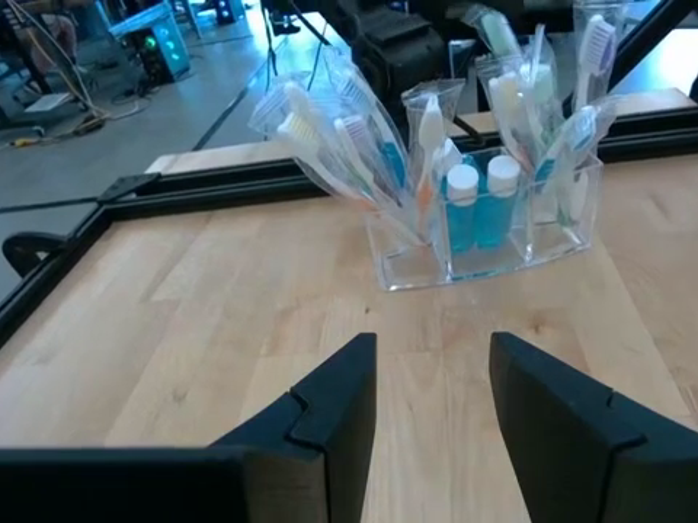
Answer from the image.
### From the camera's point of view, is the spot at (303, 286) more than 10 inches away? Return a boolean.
true

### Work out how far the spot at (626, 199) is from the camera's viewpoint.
16.5 inches

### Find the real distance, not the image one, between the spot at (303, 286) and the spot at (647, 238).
11.6 inches

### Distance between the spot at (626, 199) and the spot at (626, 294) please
5.2 inches

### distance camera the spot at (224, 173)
23.5 inches

